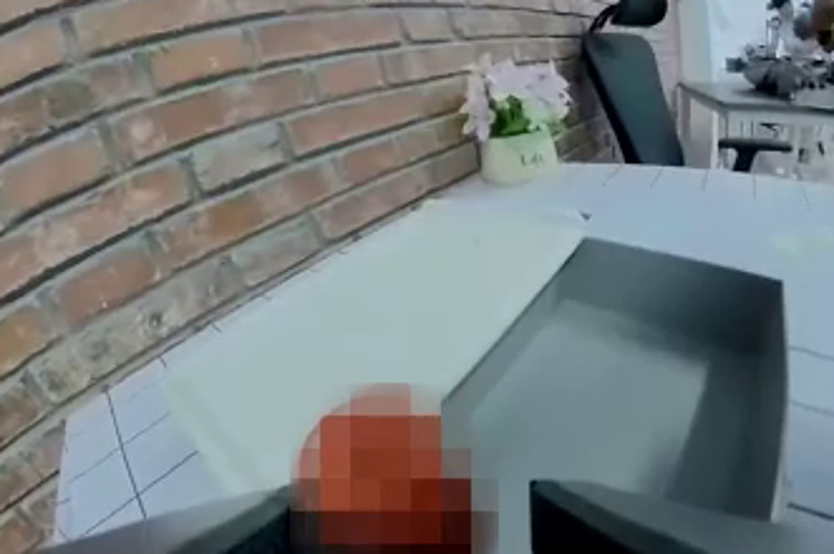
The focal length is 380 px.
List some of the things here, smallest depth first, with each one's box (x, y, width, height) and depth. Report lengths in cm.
- white board: [164, 201, 421, 293], 19.9 cm
- potted flower: [461, 55, 108, 129], 51.0 cm

